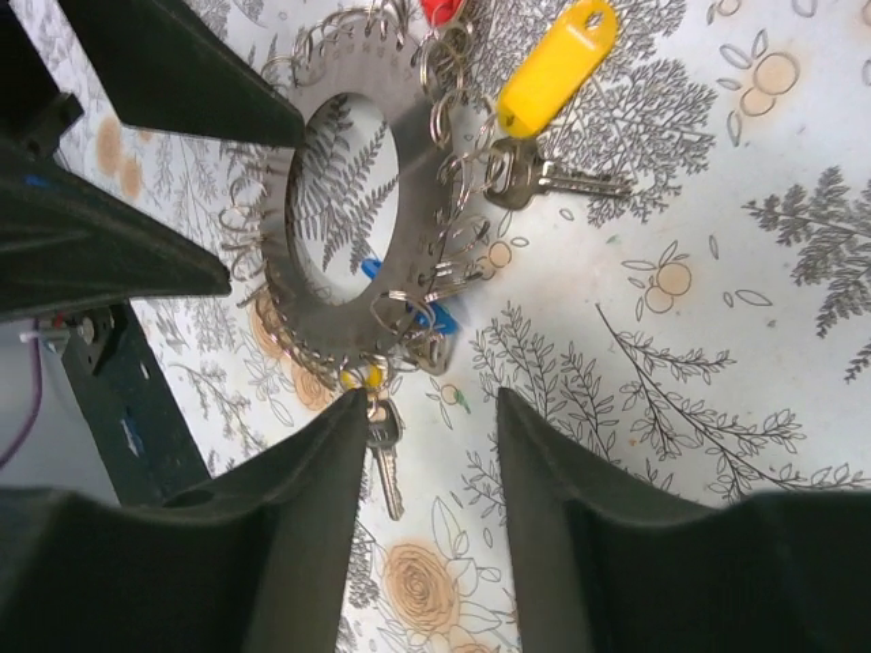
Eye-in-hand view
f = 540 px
Which direction word would guide someone correctly about where the yellow key at 569,53 is relative to the small silver key at 385,431, left or right?
Right.
Suppose a straight sweep across the picture passes the yellow key at 569,53 and then the small silver key at 385,431. Does it end on the left or right side?
Left.
